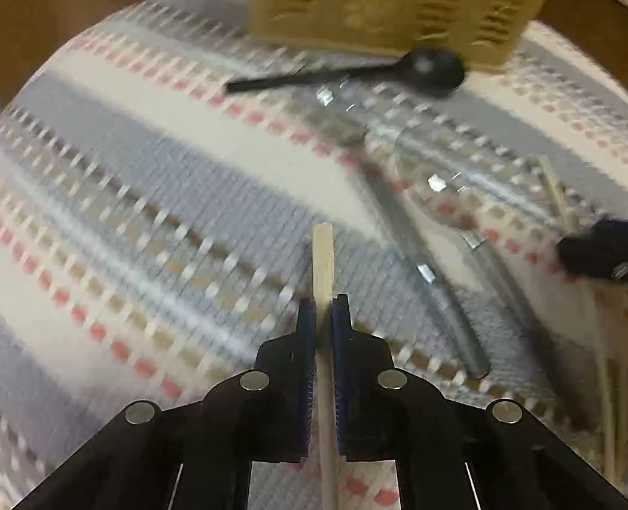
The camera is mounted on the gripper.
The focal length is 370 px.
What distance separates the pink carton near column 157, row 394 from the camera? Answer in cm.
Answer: Pink carton not visible.
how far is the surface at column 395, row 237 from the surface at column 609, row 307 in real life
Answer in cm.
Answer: 14.7
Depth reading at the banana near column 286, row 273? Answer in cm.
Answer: Not in the image.
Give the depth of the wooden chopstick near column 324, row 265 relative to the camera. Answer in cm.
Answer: 15.7
